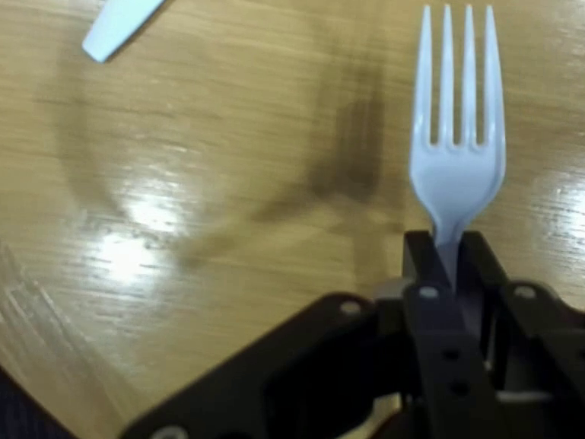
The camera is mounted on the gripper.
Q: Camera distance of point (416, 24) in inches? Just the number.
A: 6.8
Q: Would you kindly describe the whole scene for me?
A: A black gripper reaches in from the bottom of the photo and holds a white fork over a shiny, light brown wood-grain surface. Part of another white item shows at the top left. Bright light reflects off the surface, and there is a dark area in the bottom left corner.
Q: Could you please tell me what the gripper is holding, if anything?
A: The gripper is holding a white fork with its tines pointing toward the top of the photo.
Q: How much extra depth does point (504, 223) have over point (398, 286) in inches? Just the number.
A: 1.8
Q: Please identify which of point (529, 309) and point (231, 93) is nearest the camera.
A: point (529, 309)
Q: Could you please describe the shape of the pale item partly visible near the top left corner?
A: It is a narrow, flat strip with a fairly squared-off end.
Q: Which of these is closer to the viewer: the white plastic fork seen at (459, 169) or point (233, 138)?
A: white plastic fork seen at (459, 169)
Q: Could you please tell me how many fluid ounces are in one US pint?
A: There are 16 US fluid ounces in one US pint.
